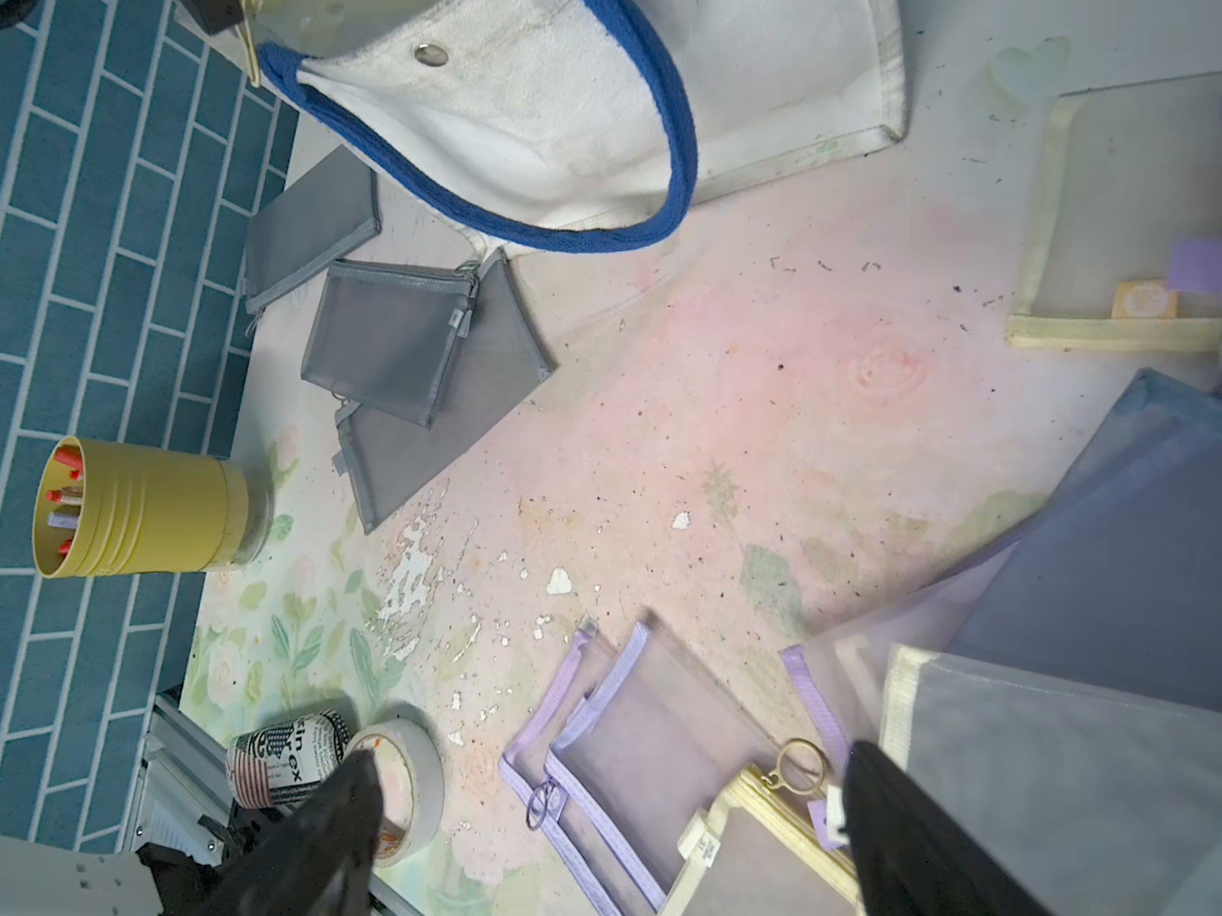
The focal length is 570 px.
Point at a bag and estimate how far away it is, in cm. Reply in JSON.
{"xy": [738, 19], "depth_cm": 24.1}
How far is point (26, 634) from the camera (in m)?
0.567
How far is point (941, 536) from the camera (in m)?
0.287
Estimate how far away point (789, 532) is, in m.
0.326
